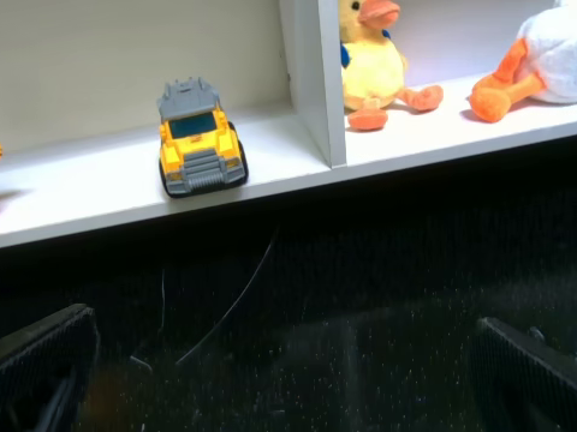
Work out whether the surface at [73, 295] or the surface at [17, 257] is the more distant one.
The surface at [17, 257]

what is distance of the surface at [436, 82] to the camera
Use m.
Approximately 0.432 m

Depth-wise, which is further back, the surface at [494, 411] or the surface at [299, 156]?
The surface at [299, 156]

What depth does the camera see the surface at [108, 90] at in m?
Approximately 0.428 m

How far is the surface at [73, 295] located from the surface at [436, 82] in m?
Approximately 0.434 m

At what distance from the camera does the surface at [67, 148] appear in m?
Approximately 0.425 m

